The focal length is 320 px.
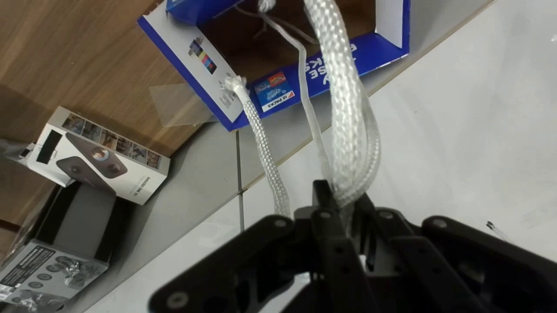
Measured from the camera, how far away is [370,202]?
0.142 meters

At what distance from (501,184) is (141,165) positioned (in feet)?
1.984

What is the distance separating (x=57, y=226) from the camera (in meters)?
0.581

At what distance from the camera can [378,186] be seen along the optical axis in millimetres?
321

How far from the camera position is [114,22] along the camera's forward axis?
52.2cm

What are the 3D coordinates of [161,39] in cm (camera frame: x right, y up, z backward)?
(-12.3, 12.4, -33.2)

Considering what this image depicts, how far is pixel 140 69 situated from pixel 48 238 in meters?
0.338

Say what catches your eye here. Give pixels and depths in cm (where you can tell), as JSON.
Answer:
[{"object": "white rope", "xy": [341, 78]}, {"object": "blue box", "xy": [374, 61], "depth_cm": 38.3}]

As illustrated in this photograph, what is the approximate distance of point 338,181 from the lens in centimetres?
14.9

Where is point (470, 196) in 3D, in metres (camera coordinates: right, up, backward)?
(0.152, -0.031, -0.255)

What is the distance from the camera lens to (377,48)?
0.396 meters

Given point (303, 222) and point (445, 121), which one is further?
point (445, 121)

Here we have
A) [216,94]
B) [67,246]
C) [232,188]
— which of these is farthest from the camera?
[67,246]

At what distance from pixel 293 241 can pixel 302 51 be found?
38.5 cm

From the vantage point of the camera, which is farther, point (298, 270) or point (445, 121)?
point (445, 121)

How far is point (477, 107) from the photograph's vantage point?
11.45 inches

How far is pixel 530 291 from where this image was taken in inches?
3.69

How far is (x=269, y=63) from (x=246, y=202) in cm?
21.4
